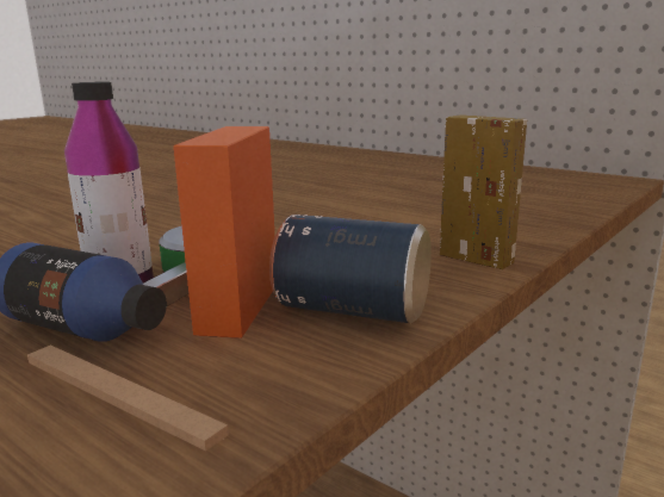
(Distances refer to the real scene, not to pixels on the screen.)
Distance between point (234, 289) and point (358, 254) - 9 cm
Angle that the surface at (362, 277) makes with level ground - 79 deg
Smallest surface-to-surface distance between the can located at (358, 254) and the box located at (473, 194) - 11 cm
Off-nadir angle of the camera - 72 deg
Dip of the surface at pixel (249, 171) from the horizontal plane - 90 deg
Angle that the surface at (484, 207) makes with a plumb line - 0 deg
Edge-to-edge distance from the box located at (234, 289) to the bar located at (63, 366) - 7 cm
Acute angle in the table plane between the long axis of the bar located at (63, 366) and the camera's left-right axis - 35 deg
